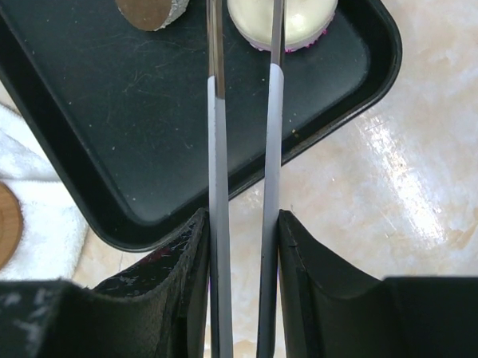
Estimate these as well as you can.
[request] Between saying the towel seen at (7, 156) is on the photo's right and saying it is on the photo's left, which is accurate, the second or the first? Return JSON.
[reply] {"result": "the second"}
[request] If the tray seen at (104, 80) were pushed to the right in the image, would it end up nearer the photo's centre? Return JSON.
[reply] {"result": "yes"}
